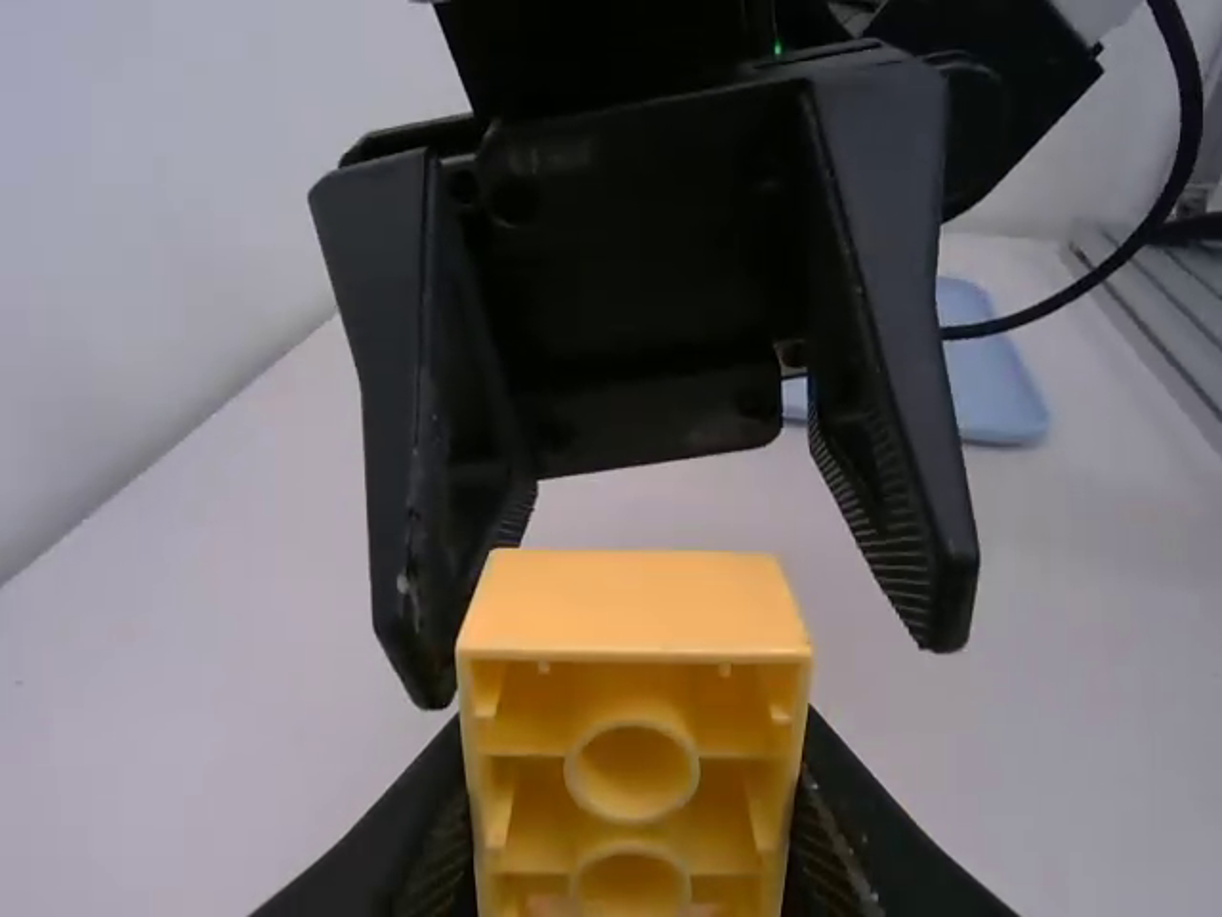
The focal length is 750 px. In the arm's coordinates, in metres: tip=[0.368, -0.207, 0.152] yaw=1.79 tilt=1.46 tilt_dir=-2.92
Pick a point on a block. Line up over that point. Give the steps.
Block: at (636, 661)
Where the gripper would land: (631, 736)
Gap right in the picture ≈ 0.001 m
Gap up in the picture ≈ -0.015 m (measured in the arm's xy plane; from this camera angle, the point appears above the landing spot)
Picture right, in the arm's axes = (cos(yaw), sin(yaw)) = (cos(1.79), sin(1.79)) = (-0.217, 0.976)
Picture up, in the arm's axes = (-sin(yaw), cos(yaw)) = (-0.976, -0.217)
Move = gap right * picture right + gap up * picture up = 0.001 * (-0.217, 0.976) + (-0.015) * (-0.976, -0.217) = (0.014, 0.004) m
Goal = tip + move = (0.368, -0.207) + (0.014, 0.004) = (0.382, -0.203) m
Length of the move = sqrt(0.014^2 + 0.004^2) = 0.015 m
Lined up before the move (within 0.02 m)? 0.015 < 0.02, so yes
